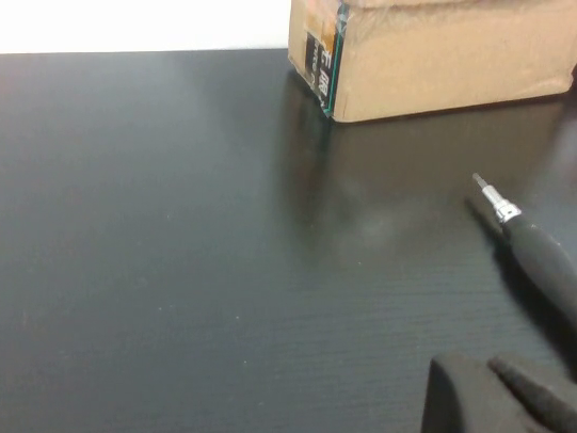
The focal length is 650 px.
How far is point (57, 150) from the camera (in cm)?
42.9
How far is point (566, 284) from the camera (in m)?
0.32
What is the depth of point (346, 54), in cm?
43.5
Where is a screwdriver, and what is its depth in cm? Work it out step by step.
Pixel: (540, 255)
Opposite edges: (516, 260), (547, 233)
Size in the image = sqrt((547 - 516)**2 + (260 - 233)**2) = 41 px
Physical size ~ 2.1 cm
Depth = focal length * physical size / size in the image = 650 * 2.1 / 41 = 33.3 cm
